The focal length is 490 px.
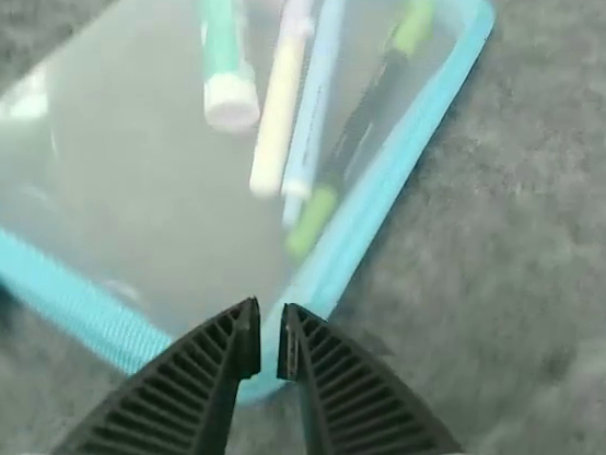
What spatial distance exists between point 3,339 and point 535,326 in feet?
0.58

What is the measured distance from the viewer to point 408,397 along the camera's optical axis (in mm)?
93

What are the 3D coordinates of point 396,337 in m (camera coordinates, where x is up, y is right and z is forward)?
(-0.037, 0.032, 0.167)

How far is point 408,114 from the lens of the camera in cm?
20.5

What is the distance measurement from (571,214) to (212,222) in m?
0.14

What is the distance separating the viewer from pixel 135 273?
16.5 centimetres

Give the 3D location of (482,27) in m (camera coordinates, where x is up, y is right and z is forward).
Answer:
(0.093, 0.084, 0.231)

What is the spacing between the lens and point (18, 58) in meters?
0.20

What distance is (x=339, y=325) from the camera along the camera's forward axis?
166 mm

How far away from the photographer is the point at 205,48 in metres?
0.21

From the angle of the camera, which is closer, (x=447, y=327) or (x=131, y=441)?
(x=131, y=441)

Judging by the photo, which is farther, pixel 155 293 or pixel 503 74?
pixel 503 74

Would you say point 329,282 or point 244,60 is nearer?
point 329,282

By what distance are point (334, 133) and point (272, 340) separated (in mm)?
90

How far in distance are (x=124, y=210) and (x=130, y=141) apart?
0.095 ft

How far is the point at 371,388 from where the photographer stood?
0.10m

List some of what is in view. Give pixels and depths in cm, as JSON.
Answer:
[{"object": "cream pen", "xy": [277, 114], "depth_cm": 19.8}, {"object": "black pen", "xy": [364, 129], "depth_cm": 20.1}, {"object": "pouch", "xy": [108, 189], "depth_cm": 17.7}, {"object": "pale blue pen", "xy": [315, 92], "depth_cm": 20.5}, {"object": "green-and-white glue stick", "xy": [222, 47], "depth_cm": 20.6}]

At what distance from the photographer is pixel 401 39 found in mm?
225
